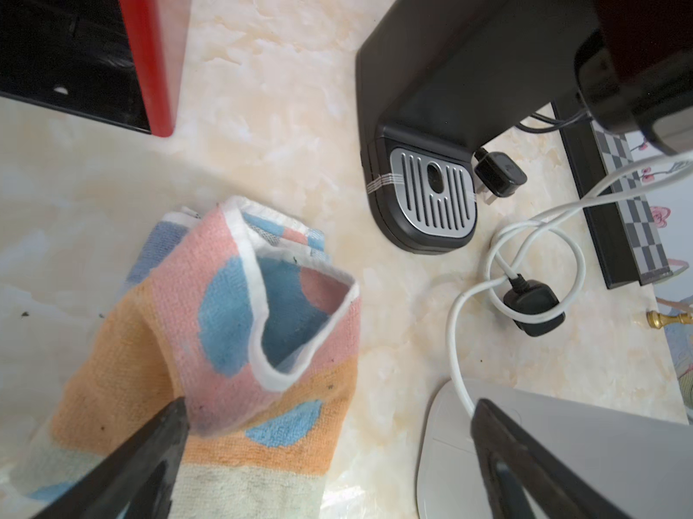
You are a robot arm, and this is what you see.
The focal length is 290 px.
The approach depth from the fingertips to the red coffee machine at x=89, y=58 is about 128 mm.
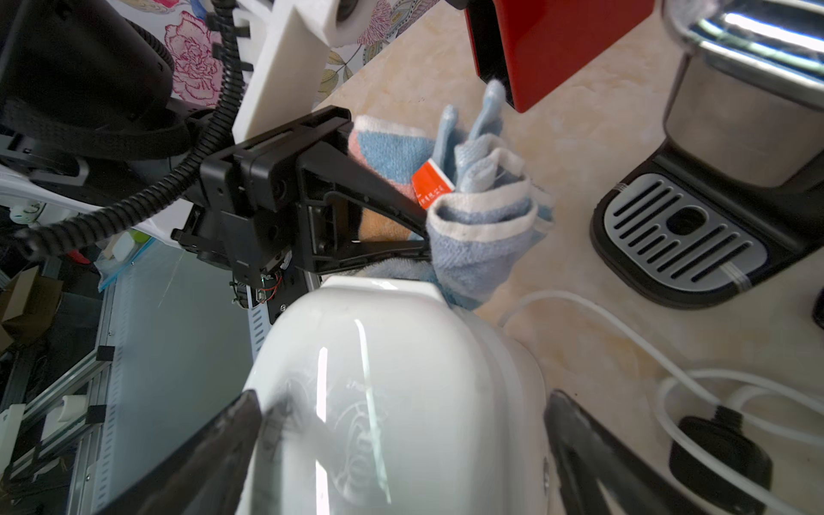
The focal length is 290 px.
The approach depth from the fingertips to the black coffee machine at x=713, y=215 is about 160 mm.
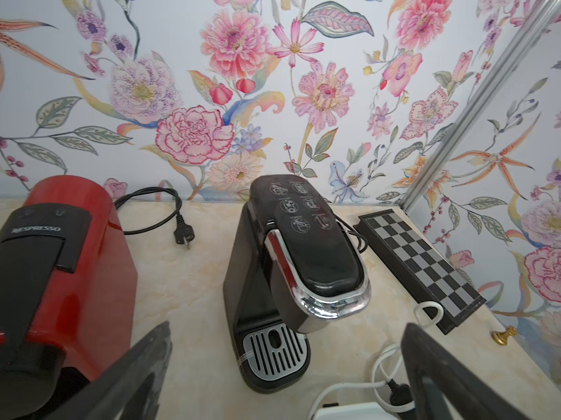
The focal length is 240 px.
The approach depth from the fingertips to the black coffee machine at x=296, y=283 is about 102 mm.
